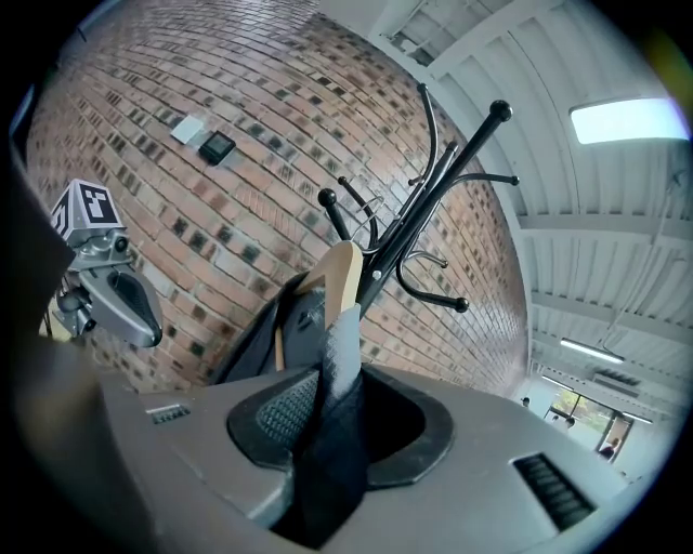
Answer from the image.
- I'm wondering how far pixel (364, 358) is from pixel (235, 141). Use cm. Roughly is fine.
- About 94 cm
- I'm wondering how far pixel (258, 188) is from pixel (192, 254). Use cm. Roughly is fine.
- About 29 cm
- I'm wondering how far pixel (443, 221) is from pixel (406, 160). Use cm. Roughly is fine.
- About 36 cm
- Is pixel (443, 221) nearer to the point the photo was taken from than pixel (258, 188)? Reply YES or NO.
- NO
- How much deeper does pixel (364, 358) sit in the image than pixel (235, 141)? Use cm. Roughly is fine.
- About 23 cm
